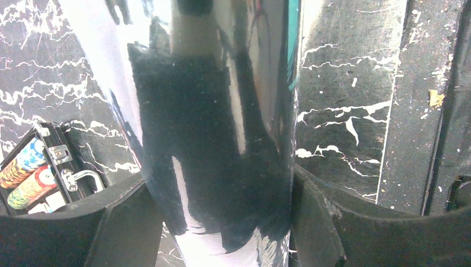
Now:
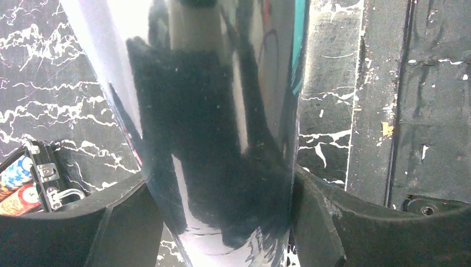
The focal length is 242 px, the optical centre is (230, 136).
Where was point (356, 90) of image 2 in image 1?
[399, 52]
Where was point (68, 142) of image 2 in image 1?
[77, 123]
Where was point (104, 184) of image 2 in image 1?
[116, 165]
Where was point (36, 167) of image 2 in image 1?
[48, 149]
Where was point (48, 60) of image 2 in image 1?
[46, 36]
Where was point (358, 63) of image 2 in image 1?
[404, 17]
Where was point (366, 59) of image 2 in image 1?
[414, 11]
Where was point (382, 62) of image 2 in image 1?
[435, 14]
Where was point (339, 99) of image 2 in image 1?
[377, 64]
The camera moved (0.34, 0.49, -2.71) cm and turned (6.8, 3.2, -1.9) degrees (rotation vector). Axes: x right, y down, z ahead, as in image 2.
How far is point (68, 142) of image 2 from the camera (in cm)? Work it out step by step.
In image 1: (77, 123)
Lens distortion: small
With the camera's turn undone = (77, 123) rotated by (-6.8, -3.2, 1.9) degrees = (58, 146)
Shift in x = 58 - 68 = -10 px
Pixels from centre = 58 - 230 = -172 px
Depth = (focal length * move right - pixels from centre * move ahead) / shift = (242 * 0.34 - (-172) * (-2.71)) / (-10) = (82.28 - 466.12) / (-10) = -383.84 / (-10) = 38.4 cm
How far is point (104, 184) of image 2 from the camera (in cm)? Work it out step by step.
In image 1: (116, 165)
Lens distortion: small
With the camera's turn undone = (116, 165) rotated by (-6.8, -3.2, 1.9) degrees = (95, 192)
Shift in x = 95 - 104 = -9 px, too small to triangulate
Depth ~ 35.9 cm
